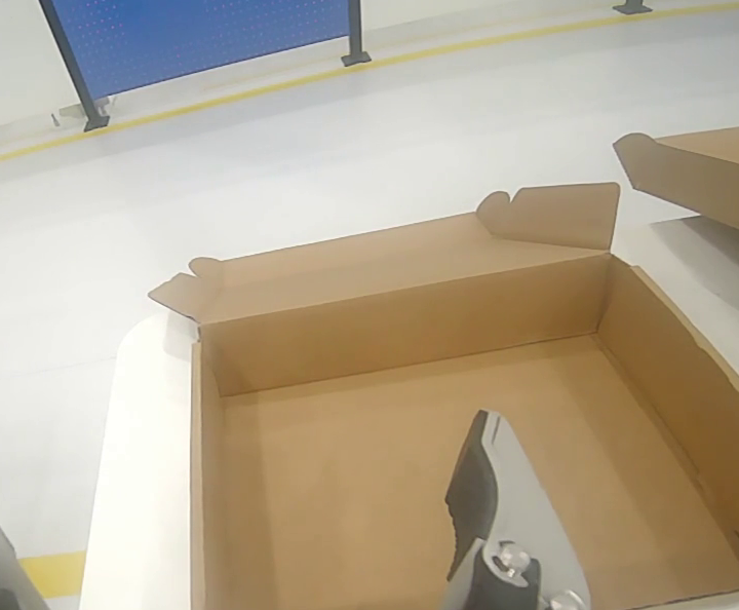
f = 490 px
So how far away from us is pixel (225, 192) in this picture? 2.21 meters
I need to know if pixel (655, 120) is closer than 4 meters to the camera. yep
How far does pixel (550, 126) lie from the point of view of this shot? 2.38 meters
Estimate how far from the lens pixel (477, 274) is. 0.40 meters
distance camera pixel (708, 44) 2.96 meters
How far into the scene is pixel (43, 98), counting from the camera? 2.83 meters
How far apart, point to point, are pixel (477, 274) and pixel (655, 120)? 2.32 meters
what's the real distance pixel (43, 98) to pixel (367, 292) 3.39 meters
